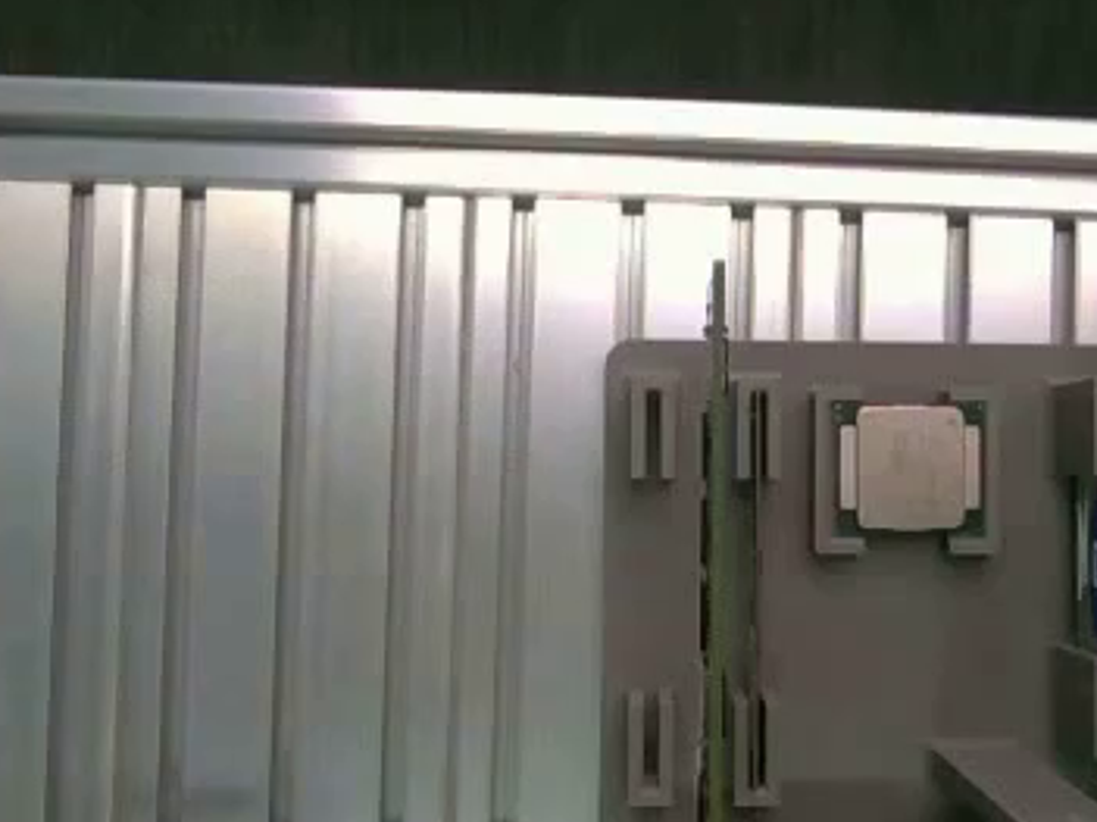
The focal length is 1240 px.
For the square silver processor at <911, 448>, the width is 3.9 cm.
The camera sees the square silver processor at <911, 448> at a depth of 42.6 cm.
